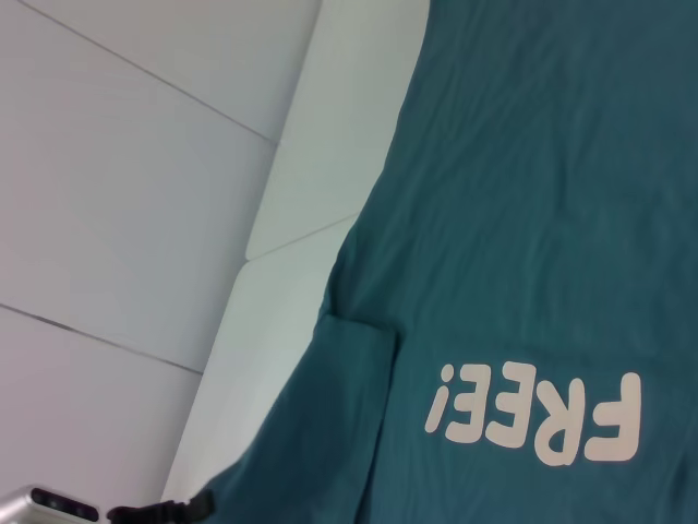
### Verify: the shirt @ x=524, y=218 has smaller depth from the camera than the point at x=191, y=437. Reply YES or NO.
YES.

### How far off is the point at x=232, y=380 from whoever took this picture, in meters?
Roughly 0.842 meters.

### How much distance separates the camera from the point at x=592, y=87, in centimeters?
Roughly 48.1 centimeters.

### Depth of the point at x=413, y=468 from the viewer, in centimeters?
Roughly 47.8 centimeters.

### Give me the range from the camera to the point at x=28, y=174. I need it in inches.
Roughly 35.2 inches.

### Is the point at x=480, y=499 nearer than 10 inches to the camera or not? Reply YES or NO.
NO.

